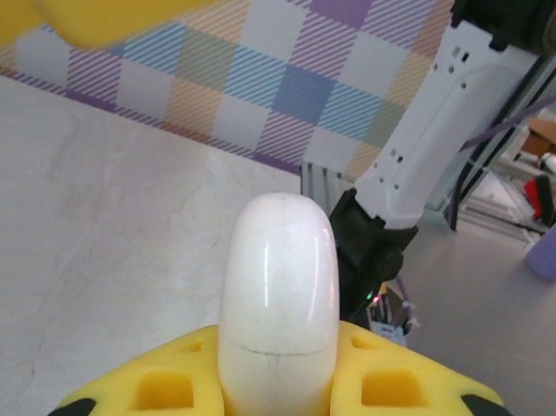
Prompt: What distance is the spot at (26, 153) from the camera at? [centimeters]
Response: 54.0

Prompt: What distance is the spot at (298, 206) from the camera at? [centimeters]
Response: 7.4

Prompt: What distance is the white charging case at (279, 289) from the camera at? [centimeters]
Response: 6.3

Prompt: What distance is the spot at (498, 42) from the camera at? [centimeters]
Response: 31.6

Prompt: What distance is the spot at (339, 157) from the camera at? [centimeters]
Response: 78.8

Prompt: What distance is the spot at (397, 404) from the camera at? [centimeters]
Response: 7.1

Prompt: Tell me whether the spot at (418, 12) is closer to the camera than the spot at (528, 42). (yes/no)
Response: No.

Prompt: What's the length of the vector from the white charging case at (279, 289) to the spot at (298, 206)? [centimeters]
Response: 1.6

